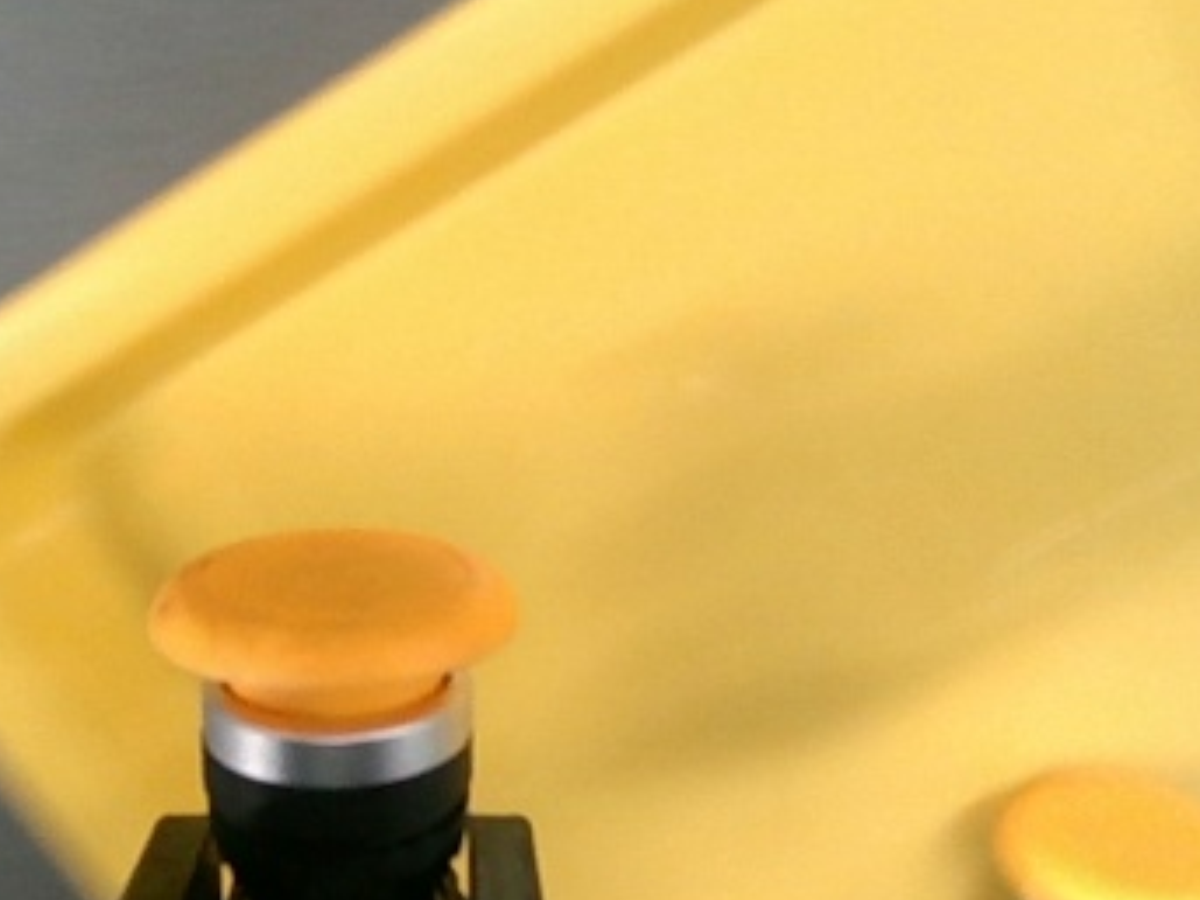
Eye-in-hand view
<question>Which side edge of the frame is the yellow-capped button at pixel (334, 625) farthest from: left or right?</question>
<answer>right</answer>
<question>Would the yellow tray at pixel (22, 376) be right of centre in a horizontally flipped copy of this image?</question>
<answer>yes</answer>
